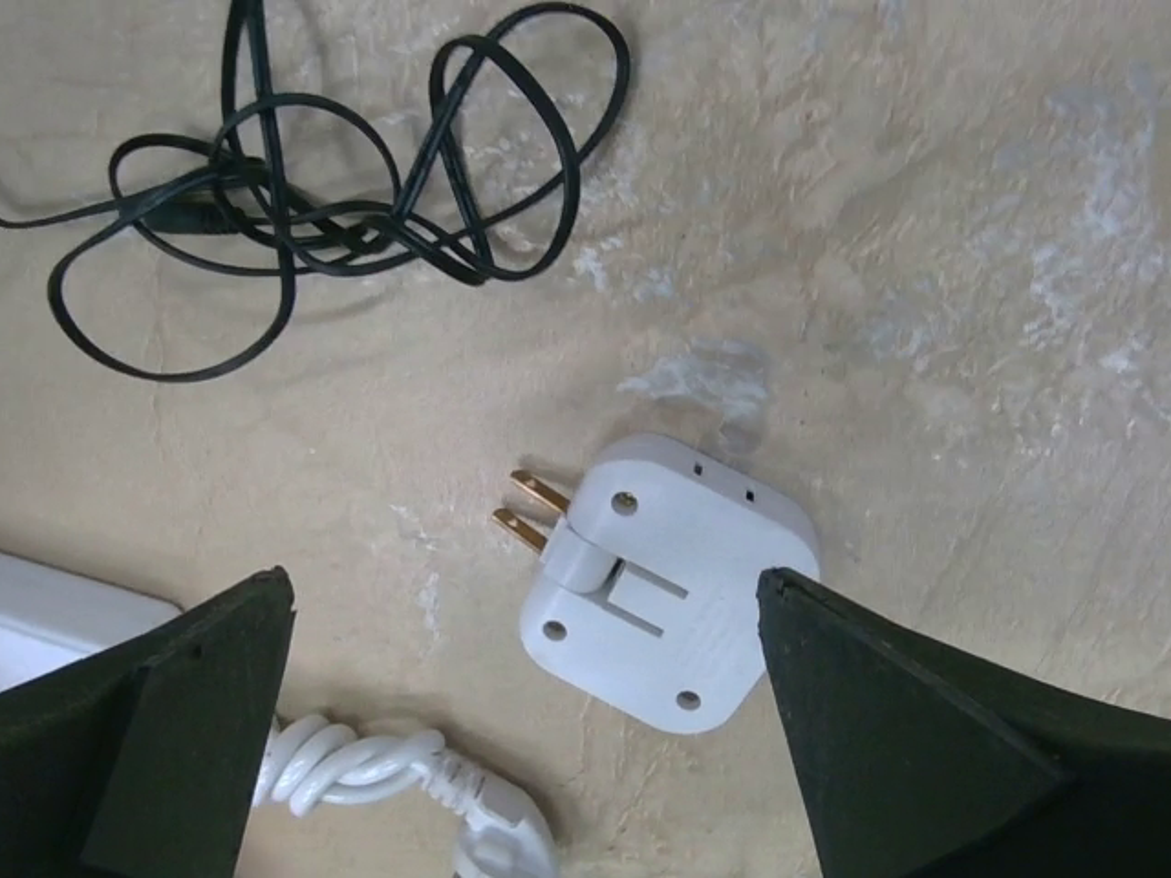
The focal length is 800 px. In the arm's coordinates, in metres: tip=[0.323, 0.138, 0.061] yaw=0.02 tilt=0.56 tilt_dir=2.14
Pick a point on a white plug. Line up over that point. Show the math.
White plug: at (674, 529)
Where the gripper would land: (576, 514)
Gap right in the picture ≈ 0.022 m
Gap up in the picture ≈ 0.000 m
Picture right, in the arm's axes = (cos(yaw), sin(yaw)) = (cos(0.02), sin(0.02)) = (1.000, 0.020)
Picture up, in the arm's axes = (-sin(yaw), cos(yaw)) = (-0.020, 1.000)
Move = gap right × picture right + gap up × picture up = 0.022 × (1.000, 0.020) + 0.000 × (-0.020, 1.000) = (0.022, 0.000) m
New position = tip + move = (0.323, 0.138) + (0.022, 0.000) = (0.345, 0.138) m
Length of the move = √(0.022² + 0.000²) = 0.022 m
Lined up before the move (within 0.02 m)? 0.022 ≥ 0.02, so no
